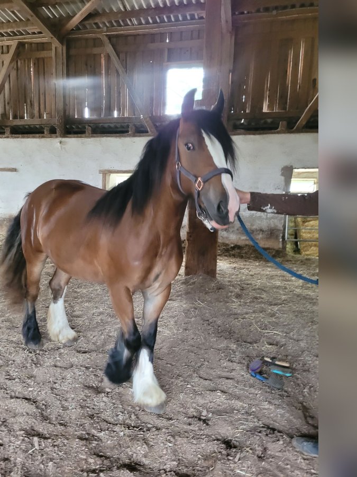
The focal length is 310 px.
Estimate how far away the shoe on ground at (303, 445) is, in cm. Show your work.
Edges: (291, 442), (318, 449)
Actual size across the line of sight ≈ 12.1 cm
Size in pixels = √((318 - 291)² + (449 - 442)²) = 28 px
Depth = focal length · actual size / size in pixels = 310 · 12.1 / 28 = 134.0 cm
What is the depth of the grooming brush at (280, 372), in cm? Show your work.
Edges: (269, 369), (292, 374)
Actual size across the line of sight ≈ 14.8 cm
Size in pixels = √((292 - 269)² + (374 - 369)²) = 24 px
Depth = focal length · actual size / size in pixels = 310 · 14.8 / 24 = 191.2 cm
